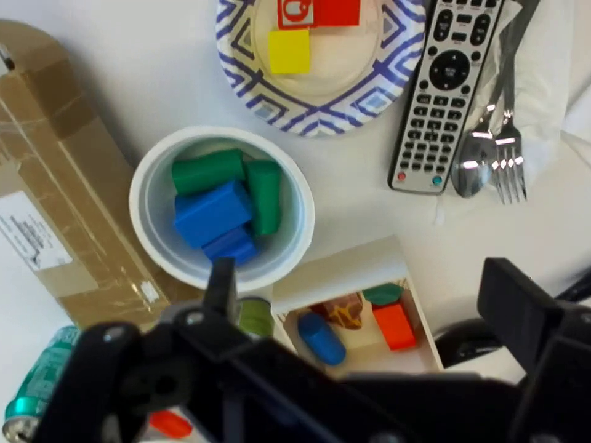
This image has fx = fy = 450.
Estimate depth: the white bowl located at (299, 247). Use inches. 14.4
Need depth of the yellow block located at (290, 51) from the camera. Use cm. 34.3
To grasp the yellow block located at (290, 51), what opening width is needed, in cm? 3.2
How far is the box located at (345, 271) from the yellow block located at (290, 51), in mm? 195
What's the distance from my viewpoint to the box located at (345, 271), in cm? 41.1
